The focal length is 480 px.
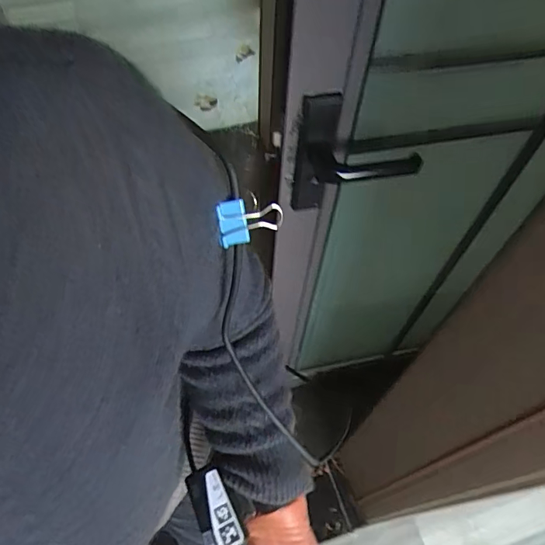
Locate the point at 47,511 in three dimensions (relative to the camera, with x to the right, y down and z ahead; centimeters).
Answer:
(-10.4, 11.0, 21.9)

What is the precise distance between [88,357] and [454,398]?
1130mm

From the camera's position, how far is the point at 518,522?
1.207 m

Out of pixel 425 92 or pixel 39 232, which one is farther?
pixel 425 92

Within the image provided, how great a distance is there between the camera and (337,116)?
508 mm

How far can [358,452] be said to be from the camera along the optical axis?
128.6 centimetres

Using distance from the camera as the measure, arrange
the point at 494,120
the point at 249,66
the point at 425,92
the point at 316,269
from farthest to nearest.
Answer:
the point at 249,66
the point at 316,269
the point at 494,120
the point at 425,92

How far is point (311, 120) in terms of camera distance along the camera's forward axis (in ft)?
1.623

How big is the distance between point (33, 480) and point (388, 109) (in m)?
0.513

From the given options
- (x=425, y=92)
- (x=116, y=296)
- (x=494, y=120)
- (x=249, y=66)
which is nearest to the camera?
(x=116, y=296)

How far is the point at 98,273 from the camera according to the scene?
0.198 metres

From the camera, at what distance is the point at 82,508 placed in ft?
0.756

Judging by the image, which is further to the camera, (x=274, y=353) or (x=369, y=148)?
(x=369, y=148)

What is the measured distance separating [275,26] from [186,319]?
3.497 ft

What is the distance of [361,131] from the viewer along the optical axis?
59.4 centimetres

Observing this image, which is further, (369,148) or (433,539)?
(433,539)

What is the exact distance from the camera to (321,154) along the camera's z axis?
528 mm

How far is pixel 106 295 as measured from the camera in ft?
0.669

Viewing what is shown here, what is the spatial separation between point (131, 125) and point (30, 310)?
0.082 metres

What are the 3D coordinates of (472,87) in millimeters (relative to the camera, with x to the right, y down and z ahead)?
(228, -212, 544)

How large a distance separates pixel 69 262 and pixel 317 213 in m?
0.467

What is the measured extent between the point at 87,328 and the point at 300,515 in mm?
305

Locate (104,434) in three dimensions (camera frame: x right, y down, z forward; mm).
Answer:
(-79, 76, 224)
